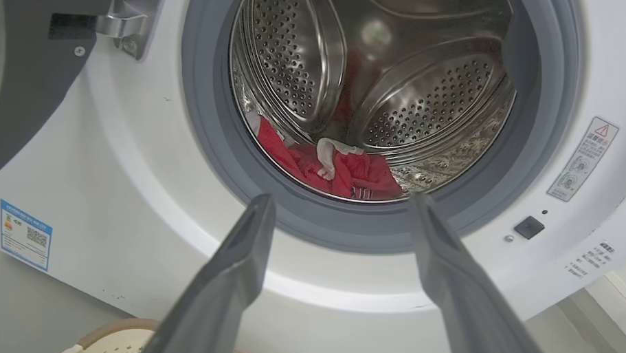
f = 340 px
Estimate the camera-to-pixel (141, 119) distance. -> Approximately 35.5 cm.
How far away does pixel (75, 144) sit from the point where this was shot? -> 36.1 cm.
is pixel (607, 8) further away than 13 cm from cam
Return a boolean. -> true
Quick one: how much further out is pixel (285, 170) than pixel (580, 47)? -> Depth difference is 22.0 cm.
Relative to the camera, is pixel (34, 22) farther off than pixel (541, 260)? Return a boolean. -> false
